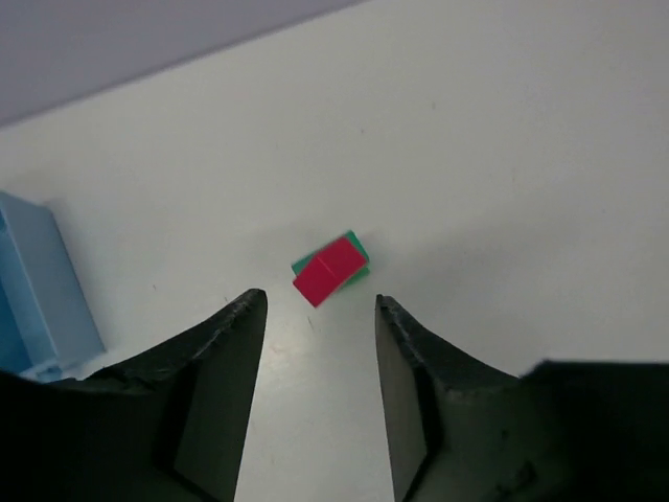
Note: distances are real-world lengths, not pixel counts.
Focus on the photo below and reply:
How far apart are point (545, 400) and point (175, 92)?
489 mm

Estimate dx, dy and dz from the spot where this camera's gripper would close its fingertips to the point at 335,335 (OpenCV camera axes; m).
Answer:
(0.007, 0.063, 0.257)

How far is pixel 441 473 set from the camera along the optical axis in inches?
2.59

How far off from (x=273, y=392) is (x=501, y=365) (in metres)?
0.225

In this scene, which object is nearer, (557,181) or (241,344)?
(241,344)

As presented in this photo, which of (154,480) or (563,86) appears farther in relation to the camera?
(563,86)

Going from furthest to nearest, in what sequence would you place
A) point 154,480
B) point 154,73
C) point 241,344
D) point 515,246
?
point 154,73, point 515,246, point 241,344, point 154,480

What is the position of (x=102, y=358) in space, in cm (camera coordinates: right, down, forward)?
(-23.0, 10.2, 40.4)

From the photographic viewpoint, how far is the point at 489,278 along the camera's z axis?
1.358ft

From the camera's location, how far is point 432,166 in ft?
1.415

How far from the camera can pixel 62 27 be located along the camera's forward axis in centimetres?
35.7

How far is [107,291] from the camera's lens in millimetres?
414

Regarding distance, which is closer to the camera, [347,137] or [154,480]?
[154,480]

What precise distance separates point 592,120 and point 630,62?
8.4 cm

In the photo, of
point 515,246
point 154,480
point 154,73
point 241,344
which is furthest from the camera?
point 154,73

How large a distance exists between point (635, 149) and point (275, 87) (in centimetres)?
39.1

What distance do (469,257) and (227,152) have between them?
0.275 metres

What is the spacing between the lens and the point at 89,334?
388mm

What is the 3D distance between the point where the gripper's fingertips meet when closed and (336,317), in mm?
264

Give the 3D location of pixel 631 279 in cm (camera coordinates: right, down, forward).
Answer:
(30.2, 2.5, 41.3)

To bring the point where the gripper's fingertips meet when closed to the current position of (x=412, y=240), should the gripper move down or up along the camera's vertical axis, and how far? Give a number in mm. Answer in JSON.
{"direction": "up", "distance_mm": 32}

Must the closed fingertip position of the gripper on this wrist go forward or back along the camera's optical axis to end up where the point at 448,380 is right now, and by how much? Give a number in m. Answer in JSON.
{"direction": "back", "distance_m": 0.080}

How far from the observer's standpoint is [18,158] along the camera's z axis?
1.426ft

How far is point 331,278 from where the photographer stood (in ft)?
1.028

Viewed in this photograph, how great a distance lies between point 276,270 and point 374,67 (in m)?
0.246

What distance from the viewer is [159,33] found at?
1.310ft

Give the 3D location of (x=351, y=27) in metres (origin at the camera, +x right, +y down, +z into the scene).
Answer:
(0.019, -0.253, 0.455)
